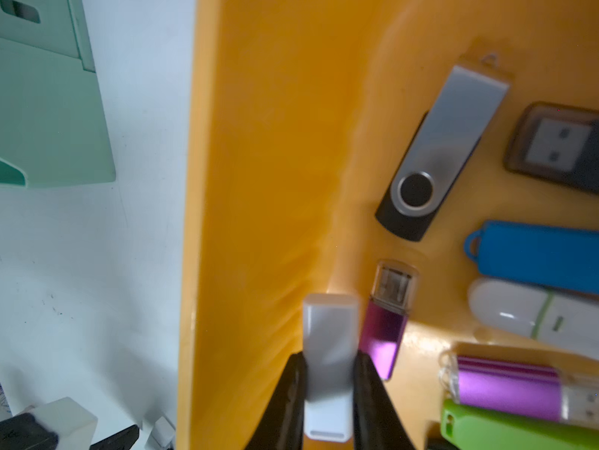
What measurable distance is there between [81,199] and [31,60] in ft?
0.32

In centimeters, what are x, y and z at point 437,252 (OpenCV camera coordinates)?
(5.3, 1.0, 9.2)

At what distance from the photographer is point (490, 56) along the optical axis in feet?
0.24

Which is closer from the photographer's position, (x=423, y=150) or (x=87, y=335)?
(x=423, y=150)

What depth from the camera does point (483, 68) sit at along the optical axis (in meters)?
0.07

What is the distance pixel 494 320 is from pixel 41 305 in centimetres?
41.3

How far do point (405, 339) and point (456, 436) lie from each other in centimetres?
3.7

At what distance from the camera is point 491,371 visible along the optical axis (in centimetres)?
8.6

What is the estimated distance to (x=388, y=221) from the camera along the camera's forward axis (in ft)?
0.29

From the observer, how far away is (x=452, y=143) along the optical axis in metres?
0.08

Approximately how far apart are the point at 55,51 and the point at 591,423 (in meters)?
0.28

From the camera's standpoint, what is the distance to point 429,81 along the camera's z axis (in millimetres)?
81

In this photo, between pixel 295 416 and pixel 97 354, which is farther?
pixel 97 354

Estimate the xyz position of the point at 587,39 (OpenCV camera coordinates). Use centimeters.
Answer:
(7.9, -4.7, 6.2)

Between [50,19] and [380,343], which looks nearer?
[380,343]

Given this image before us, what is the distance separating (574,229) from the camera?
69 mm

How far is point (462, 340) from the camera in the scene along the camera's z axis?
9.5 cm
